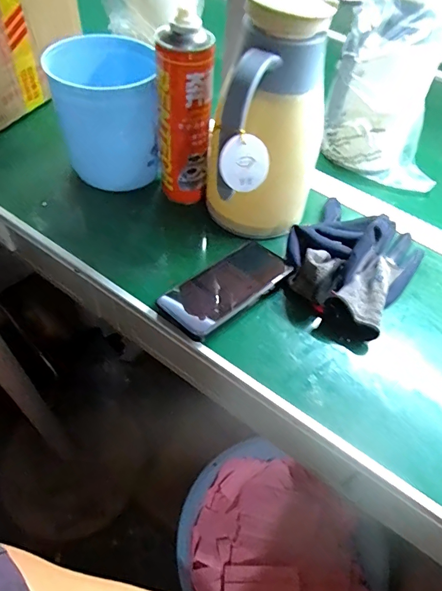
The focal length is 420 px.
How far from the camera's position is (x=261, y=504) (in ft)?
2.602

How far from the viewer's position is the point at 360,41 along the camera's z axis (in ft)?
1.737

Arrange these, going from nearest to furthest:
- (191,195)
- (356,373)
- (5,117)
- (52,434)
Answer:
(356,373) < (191,195) < (5,117) < (52,434)

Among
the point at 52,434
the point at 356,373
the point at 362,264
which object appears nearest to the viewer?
the point at 356,373

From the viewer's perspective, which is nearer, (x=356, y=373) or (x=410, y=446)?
(x=410, y=446)

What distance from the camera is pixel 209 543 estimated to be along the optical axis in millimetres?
742

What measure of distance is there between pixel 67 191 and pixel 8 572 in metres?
0.528

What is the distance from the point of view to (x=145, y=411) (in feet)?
3.335

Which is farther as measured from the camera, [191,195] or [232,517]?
[232,517]

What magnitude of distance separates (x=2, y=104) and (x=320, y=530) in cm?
89.6

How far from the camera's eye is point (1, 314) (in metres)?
0.699

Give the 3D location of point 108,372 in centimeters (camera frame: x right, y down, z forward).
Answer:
(-30.0, 20.5, 112.0)

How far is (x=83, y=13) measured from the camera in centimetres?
72.7

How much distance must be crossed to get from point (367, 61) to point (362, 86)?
0.109ft

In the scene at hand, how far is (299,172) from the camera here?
1.656 ft

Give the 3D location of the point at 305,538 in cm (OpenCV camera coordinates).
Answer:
(15.3, 44.0, 76.0)

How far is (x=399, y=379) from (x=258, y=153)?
0.295m

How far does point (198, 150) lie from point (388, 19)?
0.944 feet

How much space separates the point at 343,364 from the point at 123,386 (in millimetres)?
743

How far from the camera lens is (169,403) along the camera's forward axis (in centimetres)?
100.9

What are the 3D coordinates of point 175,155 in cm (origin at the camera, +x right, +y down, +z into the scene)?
(-5.6, -17.2, 51.7)

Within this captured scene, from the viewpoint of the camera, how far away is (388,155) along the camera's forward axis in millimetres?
664

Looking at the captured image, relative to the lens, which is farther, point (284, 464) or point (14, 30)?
point (284, 464)
